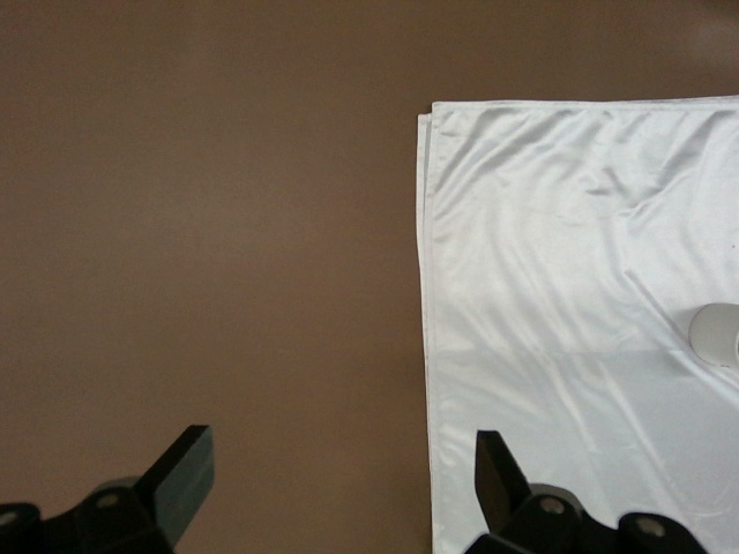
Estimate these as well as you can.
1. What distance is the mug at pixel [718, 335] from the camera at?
Around 58.0 centimetres
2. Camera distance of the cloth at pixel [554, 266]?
Around 61.9 centimetres
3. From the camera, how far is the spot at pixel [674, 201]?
Around 61.7 centimetres
